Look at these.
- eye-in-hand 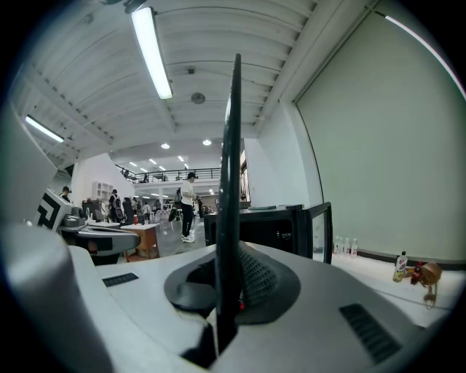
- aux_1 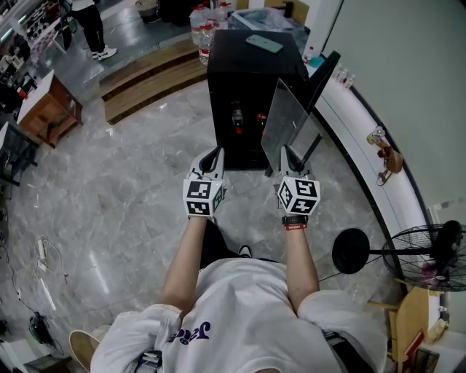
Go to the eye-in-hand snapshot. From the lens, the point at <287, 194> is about 6 feet away.
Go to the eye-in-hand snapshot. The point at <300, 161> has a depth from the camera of 5 feet.
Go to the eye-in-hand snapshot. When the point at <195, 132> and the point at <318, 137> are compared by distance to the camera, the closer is the point at <318, 137>.
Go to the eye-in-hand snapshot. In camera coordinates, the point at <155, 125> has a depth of 7 feet.
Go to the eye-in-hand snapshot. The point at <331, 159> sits 4 feet from the camera.
